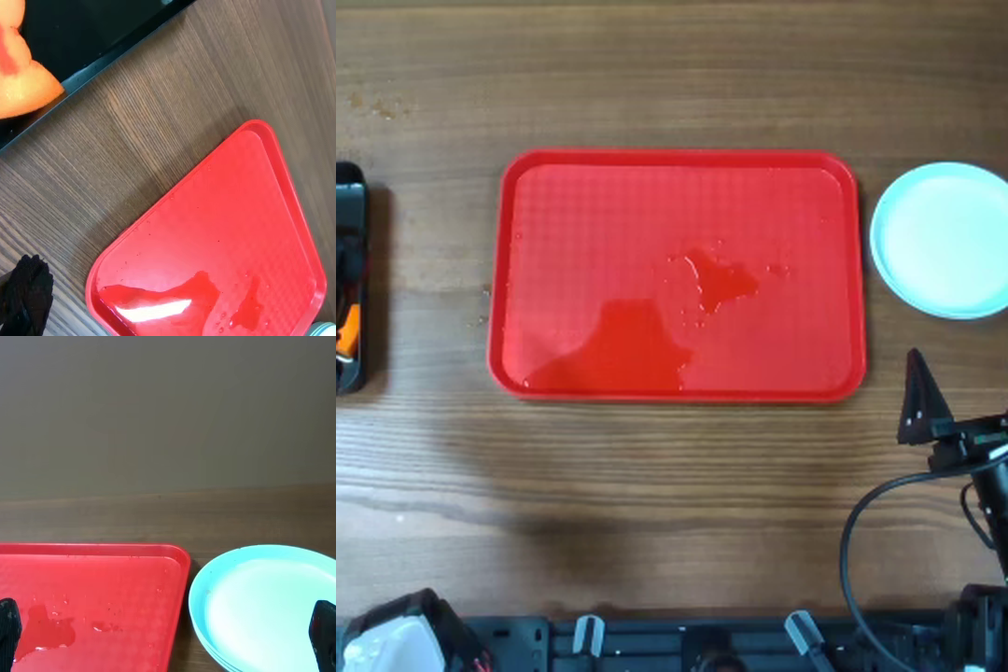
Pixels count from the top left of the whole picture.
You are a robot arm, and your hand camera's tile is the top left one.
gripper-frame offset to the orange sponge near (0, 56) (cm; use signs: + is right and up and forward):
(-13, 5, 14)
